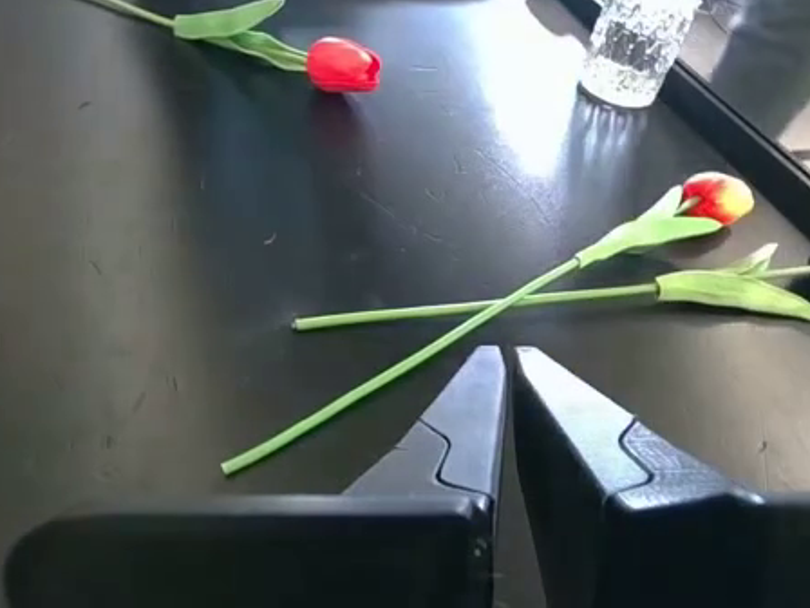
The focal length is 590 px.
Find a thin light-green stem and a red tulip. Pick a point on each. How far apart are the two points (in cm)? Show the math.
Thin light-green stem: at (436, 346), depth ≈ 25.4 cm
Red tulip: at (344, 66), depth ≈ 36.0 cm
Difference across the image ≈ 17.0 cm
Depth difference = 36.0 - 25.4 = 10.6 cm
Total distance = √(difference across the image² + depth difference²) = √(17.0² + 10.6²) = 20.0 cm
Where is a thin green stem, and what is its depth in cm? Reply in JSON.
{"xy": [118, 4], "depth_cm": 40.3}
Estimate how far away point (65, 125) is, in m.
0.311
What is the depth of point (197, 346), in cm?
23.7
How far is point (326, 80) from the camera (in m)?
0.365
